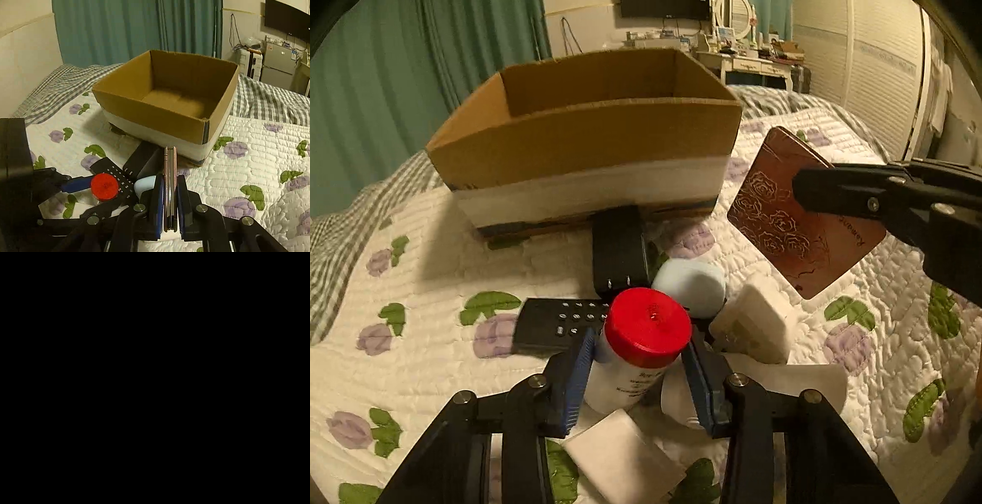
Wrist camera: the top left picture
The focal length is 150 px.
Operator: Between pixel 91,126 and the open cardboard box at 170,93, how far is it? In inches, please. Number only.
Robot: 8.4
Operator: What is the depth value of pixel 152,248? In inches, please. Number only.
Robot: 5.6
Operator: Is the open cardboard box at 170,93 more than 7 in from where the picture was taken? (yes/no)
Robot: Yes.
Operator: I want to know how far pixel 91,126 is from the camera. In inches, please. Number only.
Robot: 13.4
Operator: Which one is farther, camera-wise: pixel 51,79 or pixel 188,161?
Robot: pixel 51,79
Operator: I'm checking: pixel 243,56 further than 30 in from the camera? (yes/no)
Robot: Yes.
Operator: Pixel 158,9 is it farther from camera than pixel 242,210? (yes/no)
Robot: Yes.
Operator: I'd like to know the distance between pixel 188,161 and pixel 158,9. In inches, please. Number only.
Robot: 90.9
